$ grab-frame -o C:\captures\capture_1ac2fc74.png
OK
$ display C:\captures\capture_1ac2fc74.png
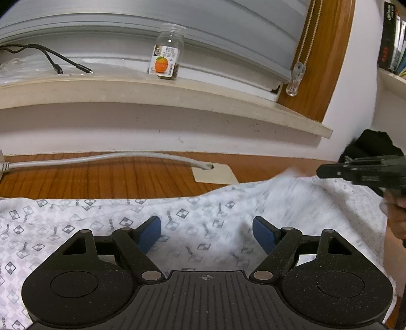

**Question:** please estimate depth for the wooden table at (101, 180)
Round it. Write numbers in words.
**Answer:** twenty centimetres

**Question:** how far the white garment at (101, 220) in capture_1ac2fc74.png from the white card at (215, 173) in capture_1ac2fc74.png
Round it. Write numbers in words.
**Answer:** eighteen centimetres

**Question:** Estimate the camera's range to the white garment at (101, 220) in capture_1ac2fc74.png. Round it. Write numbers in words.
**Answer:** fourteen centimetres

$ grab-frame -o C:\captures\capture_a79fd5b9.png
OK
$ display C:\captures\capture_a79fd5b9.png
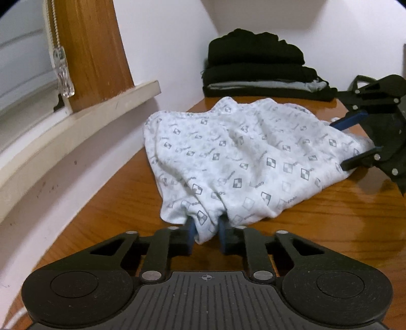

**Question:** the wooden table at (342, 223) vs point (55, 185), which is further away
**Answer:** point (55, 185)

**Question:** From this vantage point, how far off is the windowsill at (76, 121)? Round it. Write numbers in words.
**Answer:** eighteen centimetres

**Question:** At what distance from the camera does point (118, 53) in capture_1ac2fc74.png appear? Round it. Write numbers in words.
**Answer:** twenty-four centimetres

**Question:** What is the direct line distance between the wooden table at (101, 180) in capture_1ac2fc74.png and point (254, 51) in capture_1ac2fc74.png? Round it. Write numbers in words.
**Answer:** thirty-five centimetres

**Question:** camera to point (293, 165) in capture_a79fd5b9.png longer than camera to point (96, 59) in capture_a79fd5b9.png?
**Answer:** no

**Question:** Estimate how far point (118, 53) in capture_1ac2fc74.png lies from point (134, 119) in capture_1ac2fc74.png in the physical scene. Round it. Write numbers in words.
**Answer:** thirteen centimetres

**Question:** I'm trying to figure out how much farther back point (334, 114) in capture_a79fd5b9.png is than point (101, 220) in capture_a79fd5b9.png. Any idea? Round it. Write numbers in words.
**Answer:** fifteen centimetres

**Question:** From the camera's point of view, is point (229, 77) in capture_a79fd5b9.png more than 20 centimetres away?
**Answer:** yes

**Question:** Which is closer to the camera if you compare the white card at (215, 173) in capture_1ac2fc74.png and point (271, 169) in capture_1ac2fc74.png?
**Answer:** the white card at (215, 173) in capture_1ac2fc74.png

